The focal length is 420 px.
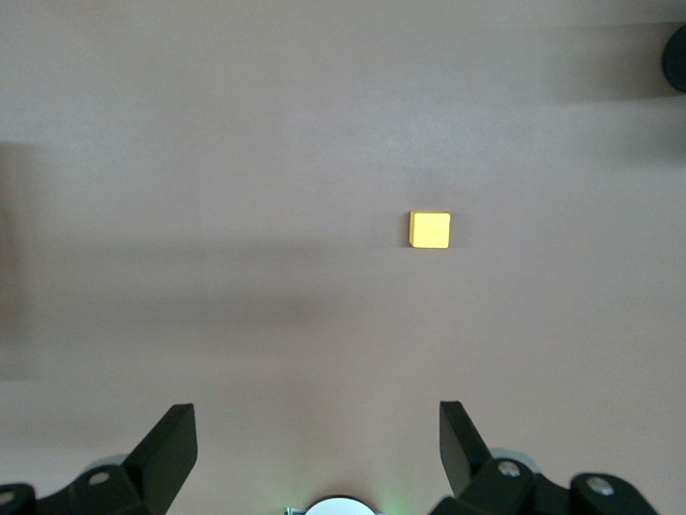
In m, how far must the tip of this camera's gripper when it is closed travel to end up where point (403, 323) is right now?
0.506

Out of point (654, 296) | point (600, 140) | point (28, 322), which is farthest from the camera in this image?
point (28, 322)

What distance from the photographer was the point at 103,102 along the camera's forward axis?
24.11 inches

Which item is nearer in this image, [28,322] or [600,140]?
[600,140]

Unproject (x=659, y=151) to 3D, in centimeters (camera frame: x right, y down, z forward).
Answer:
(45.6, -15.6, 59.7)

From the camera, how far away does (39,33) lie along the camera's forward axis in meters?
0.598

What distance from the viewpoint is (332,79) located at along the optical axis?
0.596 meters

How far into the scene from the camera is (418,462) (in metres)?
0.701

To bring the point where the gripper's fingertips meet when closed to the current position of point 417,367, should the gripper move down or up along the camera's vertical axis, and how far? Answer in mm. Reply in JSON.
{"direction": "down", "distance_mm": 115}

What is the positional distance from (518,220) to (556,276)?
0.108 m

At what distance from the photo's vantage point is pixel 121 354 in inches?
26.94

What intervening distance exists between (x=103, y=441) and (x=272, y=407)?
309 millimetres

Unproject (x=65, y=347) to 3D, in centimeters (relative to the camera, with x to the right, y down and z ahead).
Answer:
(-46.7, 14.6, 68.5)

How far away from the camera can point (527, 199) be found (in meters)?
0.616

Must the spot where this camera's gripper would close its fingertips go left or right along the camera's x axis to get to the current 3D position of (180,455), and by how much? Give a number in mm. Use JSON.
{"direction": "left", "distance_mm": 44}

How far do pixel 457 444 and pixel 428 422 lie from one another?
610 mm

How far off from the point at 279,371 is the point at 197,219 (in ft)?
0.906

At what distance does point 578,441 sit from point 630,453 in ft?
0.295

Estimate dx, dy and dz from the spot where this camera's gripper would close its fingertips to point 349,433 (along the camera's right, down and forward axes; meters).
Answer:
(0.018, 0.234, 0.532)

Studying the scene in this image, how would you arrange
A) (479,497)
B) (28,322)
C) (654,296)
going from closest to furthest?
(479,497), (654,296), (28,322)

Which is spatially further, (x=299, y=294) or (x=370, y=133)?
(x=299, y=294)

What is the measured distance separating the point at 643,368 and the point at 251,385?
634mm

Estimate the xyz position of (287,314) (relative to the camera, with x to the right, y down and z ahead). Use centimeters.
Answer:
(-9.2, 8.9, 66.2)

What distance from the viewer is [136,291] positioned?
664 millimetres

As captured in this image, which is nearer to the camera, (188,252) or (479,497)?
(479,497)

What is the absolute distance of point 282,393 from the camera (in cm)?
68.6

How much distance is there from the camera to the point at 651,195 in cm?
60.9
